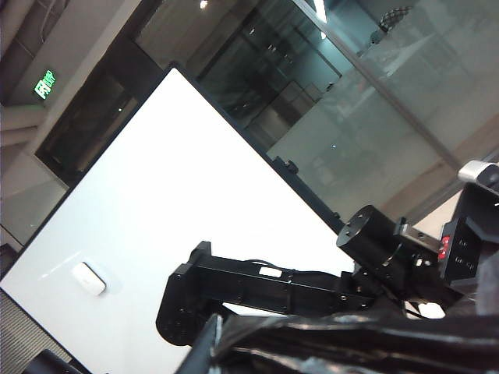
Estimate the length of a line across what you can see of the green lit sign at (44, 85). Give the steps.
Real span ≈ 25.9 cm
Edges: (37, 96), (54, 71)
Apparent span = √((54 − 37)² + (96 − 71)²) = 30 px
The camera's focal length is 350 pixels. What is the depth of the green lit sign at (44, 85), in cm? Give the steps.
Distance = focal length × real span ÷ apparent span = 350 × 25.9 ÷ 30 = 302.2 cm
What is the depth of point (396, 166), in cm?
277.3
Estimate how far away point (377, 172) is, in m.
2.816
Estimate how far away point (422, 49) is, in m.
2.573
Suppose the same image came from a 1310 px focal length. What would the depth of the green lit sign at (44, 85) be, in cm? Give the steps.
Distance = focal length × real span ÷ apparent span = 1310 × 25.9 ÷ 30 = 1131.0 cm
